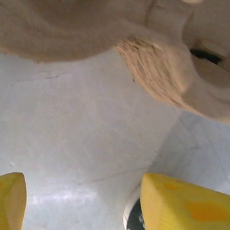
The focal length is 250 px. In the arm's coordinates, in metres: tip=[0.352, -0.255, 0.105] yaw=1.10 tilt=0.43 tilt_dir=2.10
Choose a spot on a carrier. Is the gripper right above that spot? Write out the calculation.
Carrier: pixel (92, 7)
Going straight down, the gripper lands at: (53, 132)
Gap right in the image ≈ 0.005 m
Gap up in the image ≈ 0.067 m
Image right, in the arm's axes = (cos(yaw), sin(yaw)) = (cos(1.10), sin(1.10)) = (0.454, 0.891)
Image up, in the arm's axes = (-sin(yaw), cos(yaw)) = (-0.891, 0.454)
Move = gap right × image right + gap up × image up = 0.005 × (0.454, 0.891) + 0.067 × (-0.891, 0.454) = (-0.057, 0.035) m
Target = tip + move = (0.352, -0.255) + (-0.057, 0.035) = (0.295, -0.220) m
Distance to move = √((-0.057)² + 0.035²) = 0.067 m
Lined up (within 0.02 m)? 0.067 ≥ 0.02, so no
